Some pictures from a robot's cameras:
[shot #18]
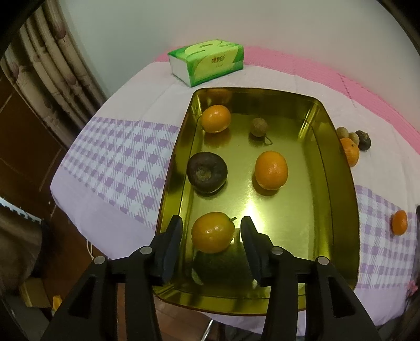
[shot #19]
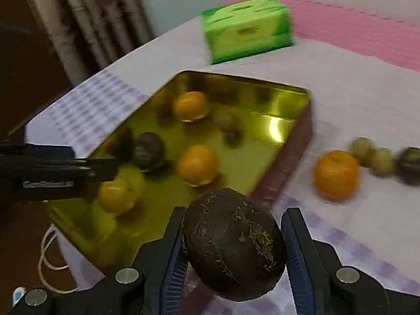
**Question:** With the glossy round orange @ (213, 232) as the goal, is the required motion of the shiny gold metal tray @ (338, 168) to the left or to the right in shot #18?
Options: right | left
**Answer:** left

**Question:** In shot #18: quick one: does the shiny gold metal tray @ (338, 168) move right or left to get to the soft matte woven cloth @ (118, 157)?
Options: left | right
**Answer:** left

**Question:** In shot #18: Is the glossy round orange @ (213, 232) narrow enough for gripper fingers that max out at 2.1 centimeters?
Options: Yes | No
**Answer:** No

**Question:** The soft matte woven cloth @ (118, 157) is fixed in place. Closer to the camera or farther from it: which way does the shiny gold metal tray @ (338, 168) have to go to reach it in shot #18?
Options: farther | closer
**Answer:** farther

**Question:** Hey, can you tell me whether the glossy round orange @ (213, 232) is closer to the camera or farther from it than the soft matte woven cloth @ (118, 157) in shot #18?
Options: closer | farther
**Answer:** closer

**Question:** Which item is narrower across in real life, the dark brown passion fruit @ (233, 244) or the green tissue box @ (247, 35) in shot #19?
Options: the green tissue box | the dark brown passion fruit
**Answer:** the dark brown passion fruit

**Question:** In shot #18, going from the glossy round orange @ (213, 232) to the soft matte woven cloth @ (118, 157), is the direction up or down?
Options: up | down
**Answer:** up

